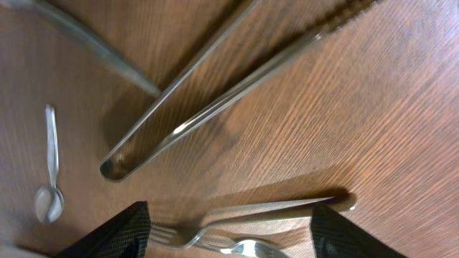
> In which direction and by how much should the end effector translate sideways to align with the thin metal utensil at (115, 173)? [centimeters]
Left: 9.9 cm.
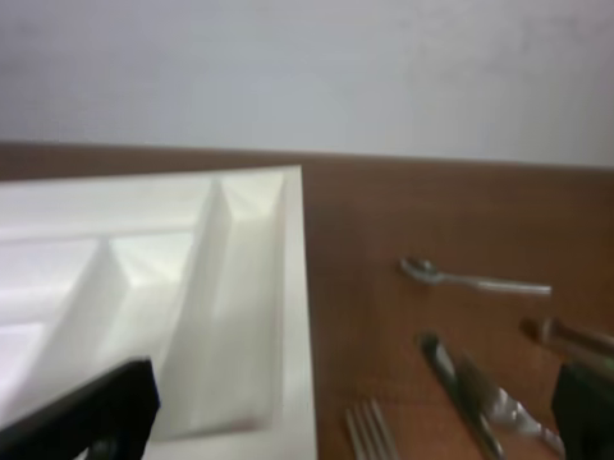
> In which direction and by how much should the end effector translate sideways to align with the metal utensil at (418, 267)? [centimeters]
Right: 6.4 cm.
